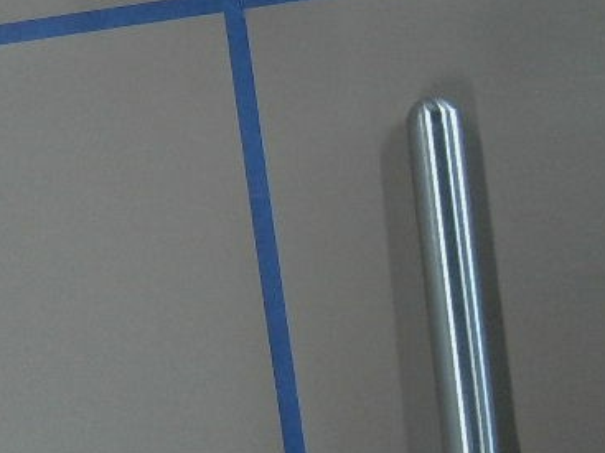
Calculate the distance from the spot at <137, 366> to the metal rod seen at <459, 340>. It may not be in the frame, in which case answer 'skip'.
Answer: approx. 15.0 cm
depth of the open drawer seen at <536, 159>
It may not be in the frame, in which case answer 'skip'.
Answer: skip
